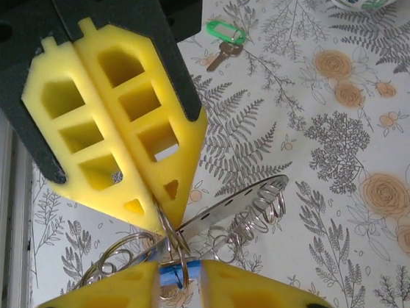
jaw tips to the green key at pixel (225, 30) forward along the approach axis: 0.296 m
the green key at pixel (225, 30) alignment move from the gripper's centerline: 0.058 m to the right; 0.073 m up
